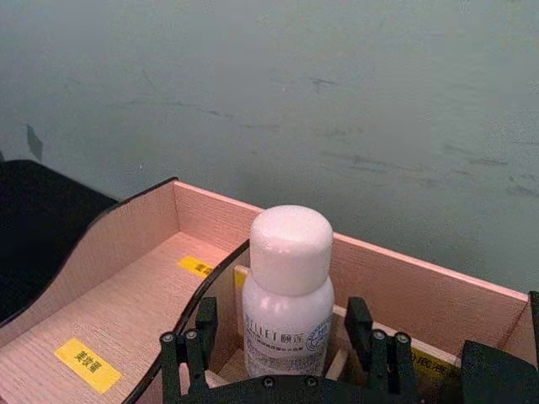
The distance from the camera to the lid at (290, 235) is 13.5 cm.
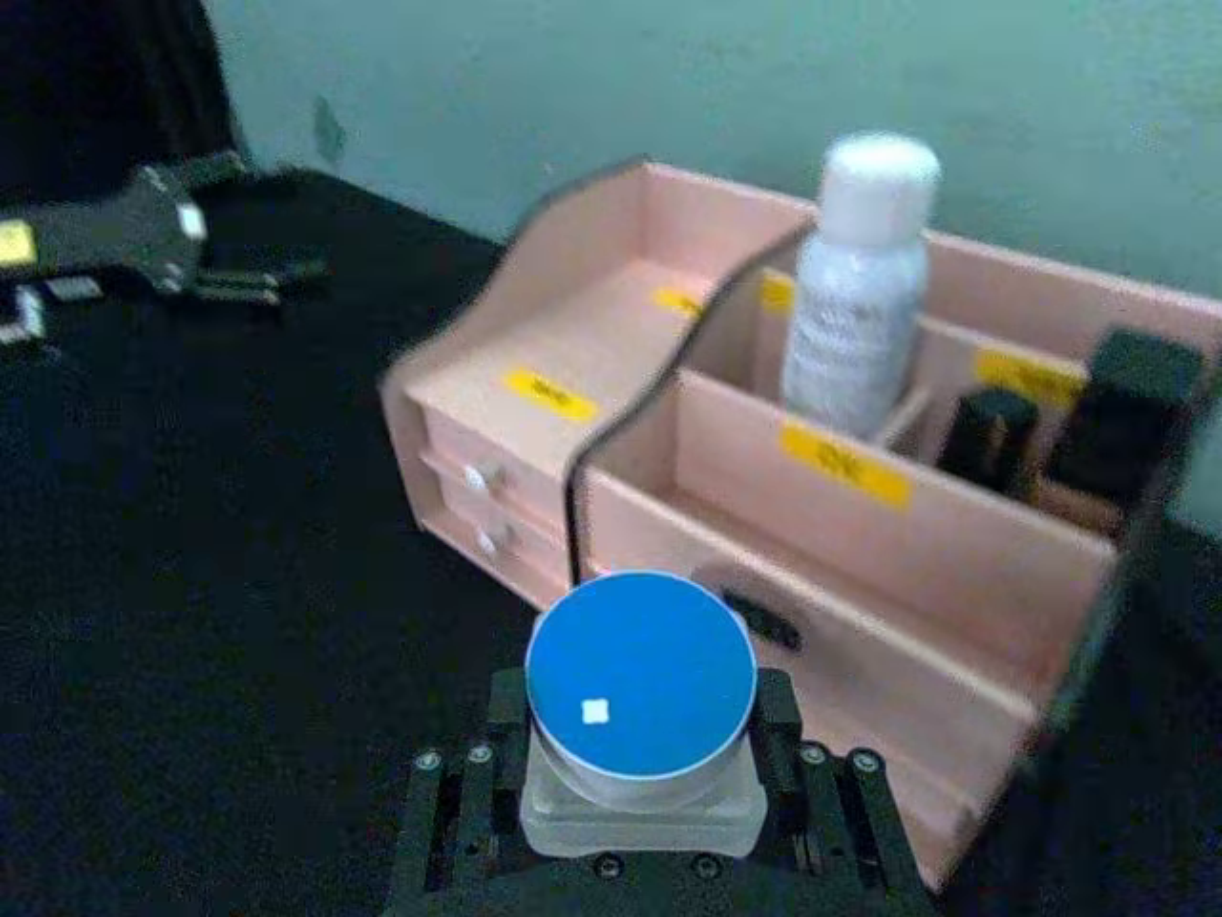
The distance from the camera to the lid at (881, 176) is 22.9 cm.
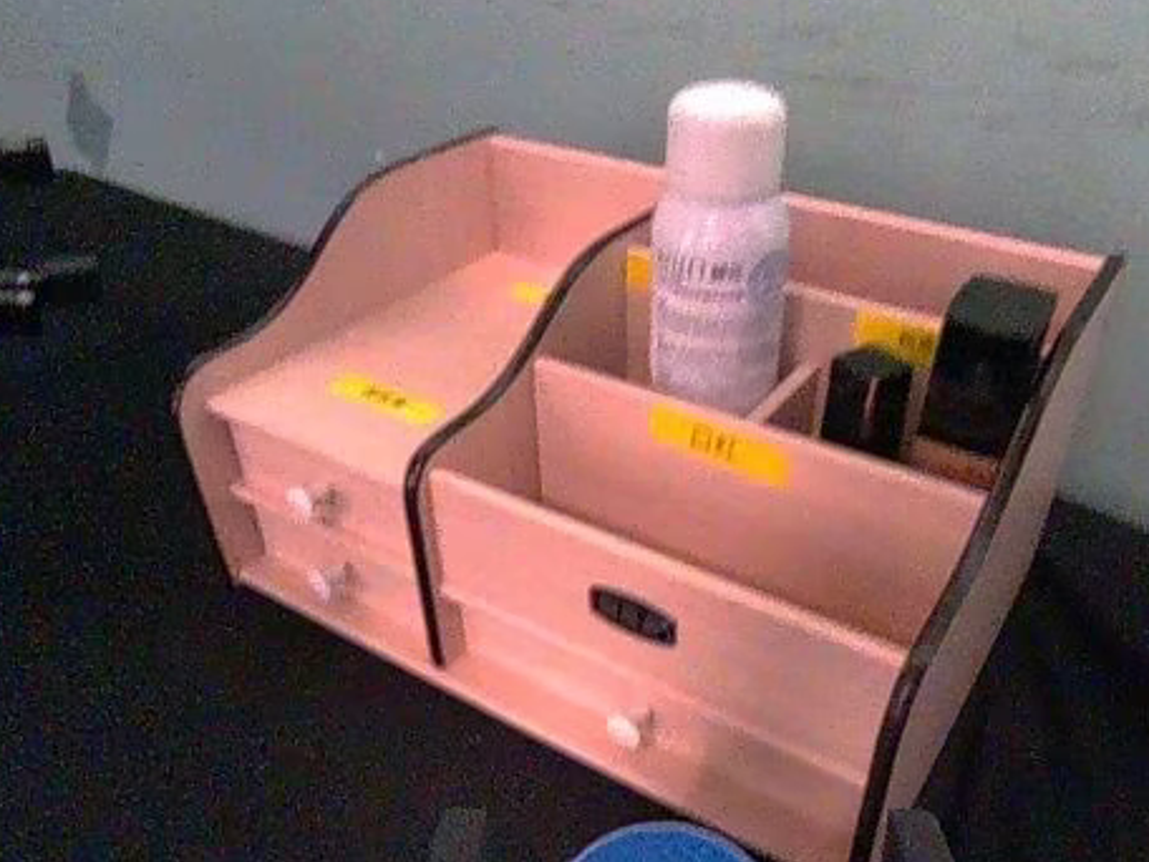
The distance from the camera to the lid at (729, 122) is 28.4 cm.
